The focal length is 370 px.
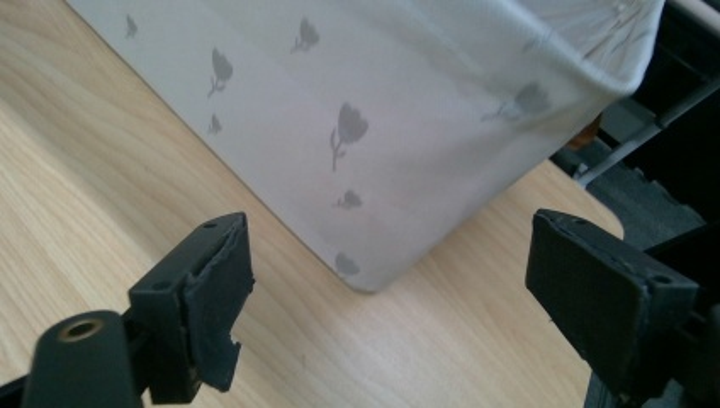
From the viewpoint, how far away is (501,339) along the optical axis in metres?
0.28

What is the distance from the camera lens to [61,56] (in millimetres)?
277

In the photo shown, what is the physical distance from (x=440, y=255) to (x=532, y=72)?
0.21 meters

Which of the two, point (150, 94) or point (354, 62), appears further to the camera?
point (150, 94)

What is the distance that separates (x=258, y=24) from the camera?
0.588 feet

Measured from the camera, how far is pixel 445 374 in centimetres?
25.4

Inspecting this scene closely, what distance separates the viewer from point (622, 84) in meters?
0.11

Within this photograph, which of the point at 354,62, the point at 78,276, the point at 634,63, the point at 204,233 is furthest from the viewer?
the point at 78,276

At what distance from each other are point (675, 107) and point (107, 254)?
1752 mm

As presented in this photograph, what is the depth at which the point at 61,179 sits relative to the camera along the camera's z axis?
22.9 cm

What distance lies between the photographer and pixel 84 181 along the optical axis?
233mm

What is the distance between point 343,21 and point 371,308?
18.5cm

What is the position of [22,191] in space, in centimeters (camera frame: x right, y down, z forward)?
(-19.9, -0.7, 21.7)

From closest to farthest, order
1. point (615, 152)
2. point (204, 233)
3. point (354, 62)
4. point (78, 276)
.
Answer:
point (204, 233), point (354, 62), point (78, 276), point (615, 152)

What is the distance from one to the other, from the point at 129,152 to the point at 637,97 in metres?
1.75

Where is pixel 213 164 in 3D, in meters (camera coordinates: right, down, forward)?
(-0.109, -0.030, 0.275)

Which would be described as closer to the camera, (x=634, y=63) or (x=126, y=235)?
(x=634, y=63)

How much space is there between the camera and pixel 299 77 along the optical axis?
0.18 m

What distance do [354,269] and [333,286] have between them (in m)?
0.03

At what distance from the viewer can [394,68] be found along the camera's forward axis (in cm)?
14.8

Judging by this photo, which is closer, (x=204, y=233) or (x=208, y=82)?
(x=204, y=233)

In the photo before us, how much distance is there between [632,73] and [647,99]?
1.69 metres

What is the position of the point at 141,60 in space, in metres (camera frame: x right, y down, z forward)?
(-0.161, -0.106, 0.271)
